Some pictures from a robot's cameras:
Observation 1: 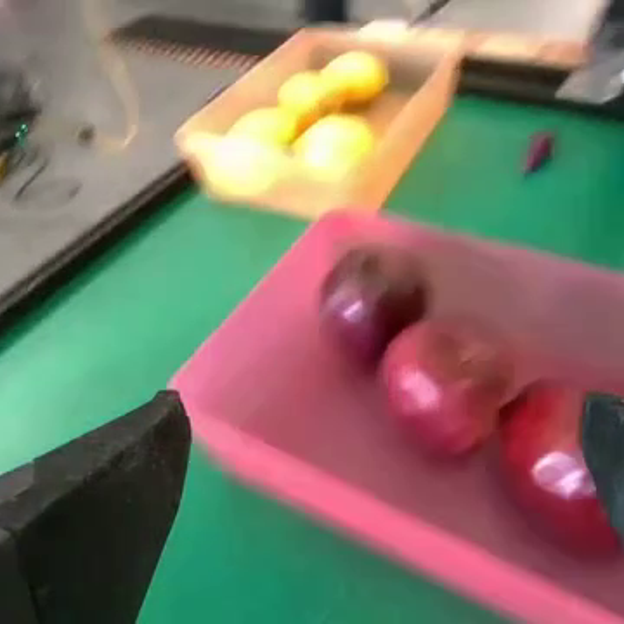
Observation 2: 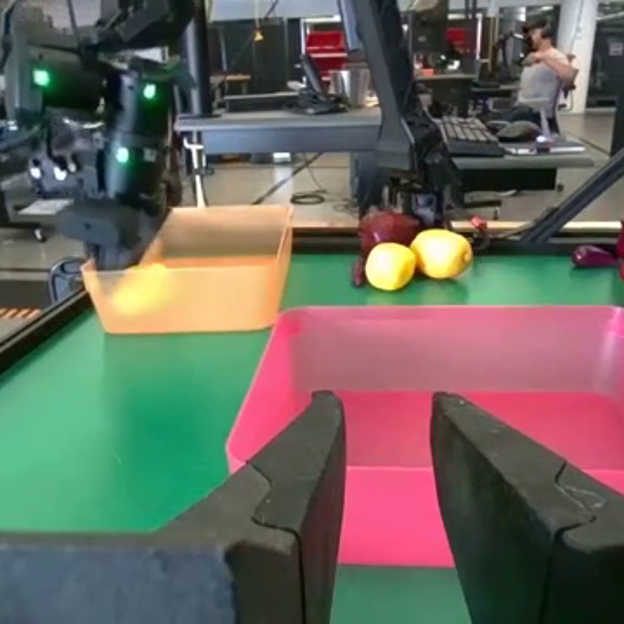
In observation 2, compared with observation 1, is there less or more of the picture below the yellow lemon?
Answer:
less
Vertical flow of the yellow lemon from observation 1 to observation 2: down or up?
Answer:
down
